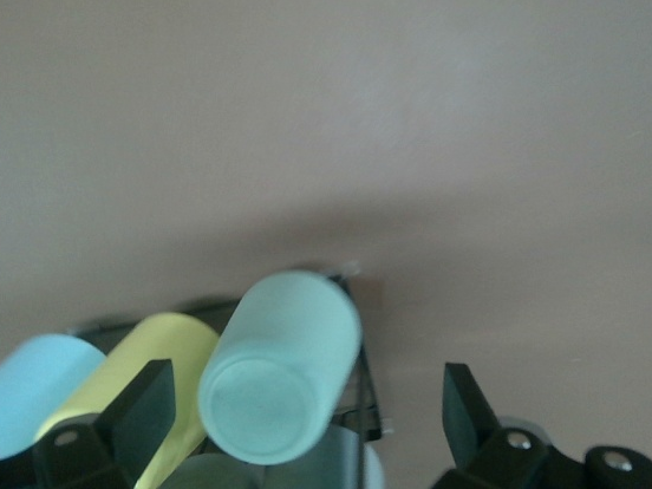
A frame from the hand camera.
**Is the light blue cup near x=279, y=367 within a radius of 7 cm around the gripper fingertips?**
yes

